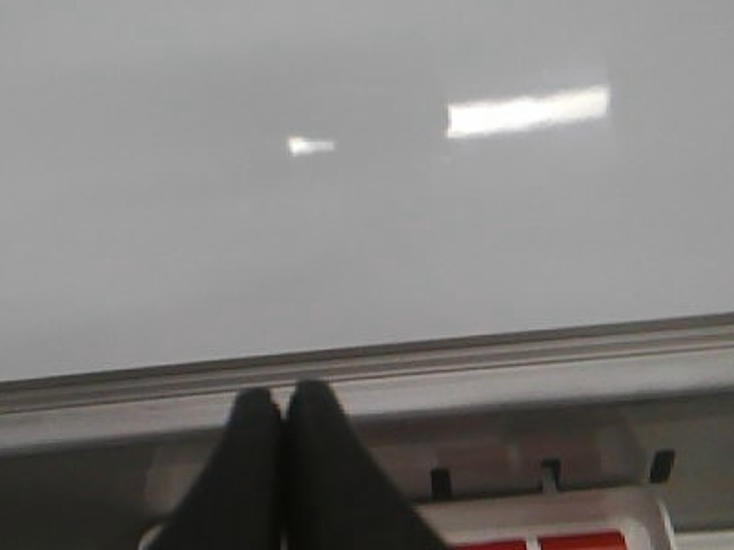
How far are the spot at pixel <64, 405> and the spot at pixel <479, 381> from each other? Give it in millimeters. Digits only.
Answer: 109
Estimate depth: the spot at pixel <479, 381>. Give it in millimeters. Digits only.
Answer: 231
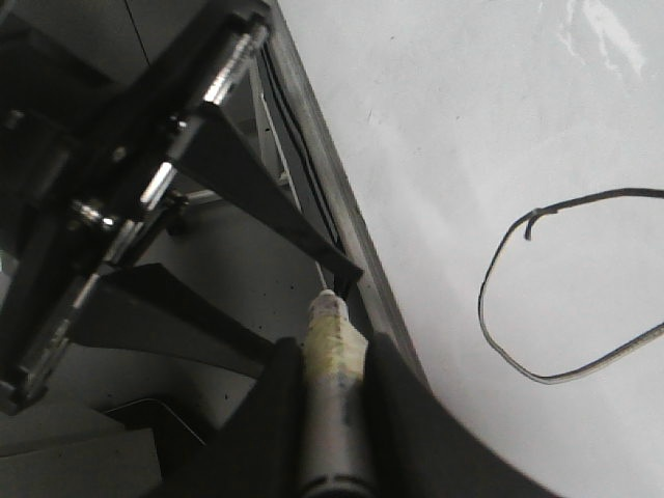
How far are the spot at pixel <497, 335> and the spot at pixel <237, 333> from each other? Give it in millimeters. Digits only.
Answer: 128
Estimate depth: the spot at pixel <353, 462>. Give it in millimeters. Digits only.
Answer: 82
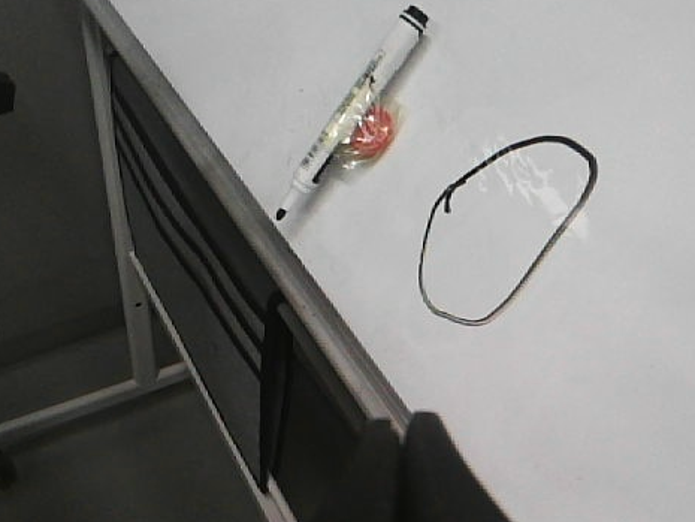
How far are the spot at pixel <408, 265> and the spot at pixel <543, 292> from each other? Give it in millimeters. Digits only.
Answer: 78
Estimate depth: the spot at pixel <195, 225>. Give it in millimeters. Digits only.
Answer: 679
